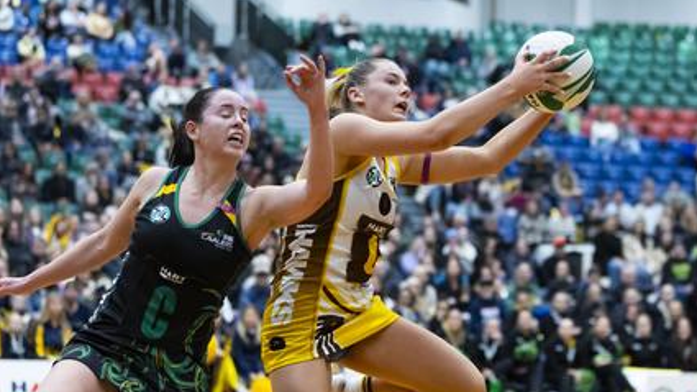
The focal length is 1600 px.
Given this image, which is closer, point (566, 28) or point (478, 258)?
point (478, 258)

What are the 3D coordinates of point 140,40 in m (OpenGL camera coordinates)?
(-3.36, 2.52, -25.91)

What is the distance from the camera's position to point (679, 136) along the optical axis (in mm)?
27671

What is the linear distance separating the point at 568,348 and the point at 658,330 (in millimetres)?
1472

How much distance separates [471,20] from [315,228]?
26.9 meters

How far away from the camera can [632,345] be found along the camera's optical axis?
17.9 meters

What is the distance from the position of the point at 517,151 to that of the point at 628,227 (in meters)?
15.8

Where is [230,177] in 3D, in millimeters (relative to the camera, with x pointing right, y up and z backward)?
(-437, 67, -5926)

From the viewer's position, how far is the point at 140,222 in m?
5.77

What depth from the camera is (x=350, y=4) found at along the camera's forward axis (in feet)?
102

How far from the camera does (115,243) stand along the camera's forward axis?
6.03 m

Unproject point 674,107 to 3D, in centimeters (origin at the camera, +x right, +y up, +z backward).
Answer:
(603, 164, -2947)

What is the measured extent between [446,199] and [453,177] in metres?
15.4

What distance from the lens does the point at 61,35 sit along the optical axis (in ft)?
80.7

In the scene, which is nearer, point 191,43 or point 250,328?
point 250,328

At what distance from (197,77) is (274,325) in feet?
58.5

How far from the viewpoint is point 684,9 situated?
114 ft

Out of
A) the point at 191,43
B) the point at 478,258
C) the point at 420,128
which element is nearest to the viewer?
the point at 420,128

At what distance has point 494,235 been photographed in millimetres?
21000

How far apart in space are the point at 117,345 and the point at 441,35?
24.2m

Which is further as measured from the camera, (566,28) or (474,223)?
(566,28)

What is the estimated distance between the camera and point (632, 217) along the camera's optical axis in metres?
22.6

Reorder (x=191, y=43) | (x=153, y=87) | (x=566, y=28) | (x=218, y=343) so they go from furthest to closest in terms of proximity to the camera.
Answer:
(x=566, y=28) → (x=191, y=43) → (x=153, y=87) → (x=218, y=343)
